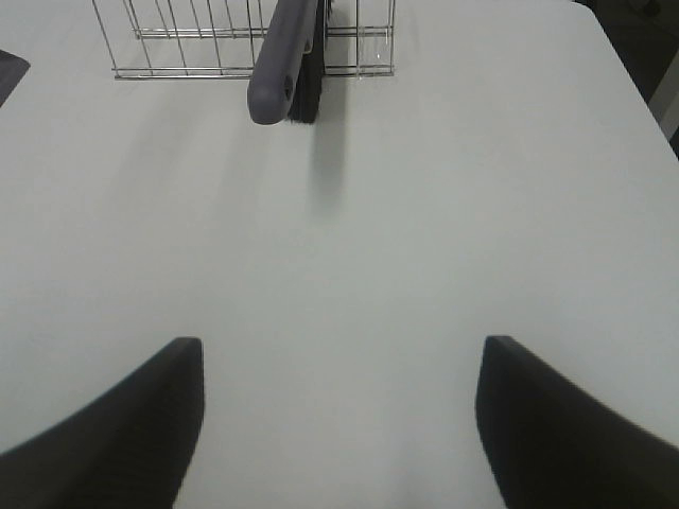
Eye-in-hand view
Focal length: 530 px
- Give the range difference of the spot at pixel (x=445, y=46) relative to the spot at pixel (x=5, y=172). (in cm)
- approx. 12.4 cm
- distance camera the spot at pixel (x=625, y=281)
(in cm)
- approx. 40.2 cm
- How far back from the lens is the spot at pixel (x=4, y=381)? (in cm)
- approx. 35.7 cm
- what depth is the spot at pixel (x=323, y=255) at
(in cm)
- approx. 42.0 cm
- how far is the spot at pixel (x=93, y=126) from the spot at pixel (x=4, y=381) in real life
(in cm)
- approx. 25.8 cm
